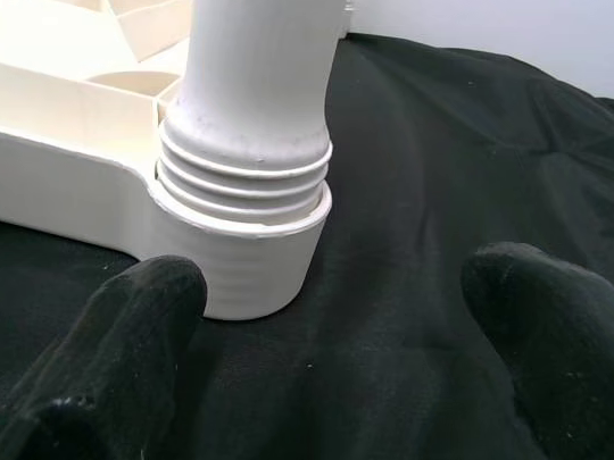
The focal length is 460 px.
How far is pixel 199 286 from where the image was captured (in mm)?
98

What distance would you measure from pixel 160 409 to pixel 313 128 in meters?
0.07

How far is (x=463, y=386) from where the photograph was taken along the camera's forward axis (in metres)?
0.13

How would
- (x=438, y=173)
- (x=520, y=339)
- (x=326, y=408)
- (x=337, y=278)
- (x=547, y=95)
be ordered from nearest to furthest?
(x=520, y=339), (x=326, y=408), (x=337, y=278), (x=438, y=173), (x=547, y=95)

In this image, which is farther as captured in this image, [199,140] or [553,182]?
[553,182]

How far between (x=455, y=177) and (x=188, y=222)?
0.18 meters

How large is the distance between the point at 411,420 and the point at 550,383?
54mm

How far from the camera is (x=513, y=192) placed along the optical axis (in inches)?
9.86

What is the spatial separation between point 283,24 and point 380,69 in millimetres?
381

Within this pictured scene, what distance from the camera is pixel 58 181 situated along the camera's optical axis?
0.14 m

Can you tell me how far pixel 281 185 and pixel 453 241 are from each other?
0.11 metres

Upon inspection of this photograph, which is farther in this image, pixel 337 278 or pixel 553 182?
pixel 553 182

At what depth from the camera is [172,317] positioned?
79 mm

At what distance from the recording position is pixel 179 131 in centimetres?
11.1

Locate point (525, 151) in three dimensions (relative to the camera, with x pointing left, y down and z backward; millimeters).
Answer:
(-150, -54, -318)

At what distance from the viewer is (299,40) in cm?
10.3

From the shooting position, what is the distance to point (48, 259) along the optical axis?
5.40 inches

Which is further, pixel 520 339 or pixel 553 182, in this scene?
pixel 553 182

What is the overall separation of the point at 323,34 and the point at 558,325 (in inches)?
3.08

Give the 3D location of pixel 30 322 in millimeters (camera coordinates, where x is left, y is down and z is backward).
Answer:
(72, 24, -118)

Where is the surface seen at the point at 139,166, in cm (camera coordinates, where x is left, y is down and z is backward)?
(4.6, -1.7, -12.4)

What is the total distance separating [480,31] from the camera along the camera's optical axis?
57.9 cm

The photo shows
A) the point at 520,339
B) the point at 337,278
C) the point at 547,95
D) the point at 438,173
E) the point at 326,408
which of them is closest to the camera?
the point at 520,339
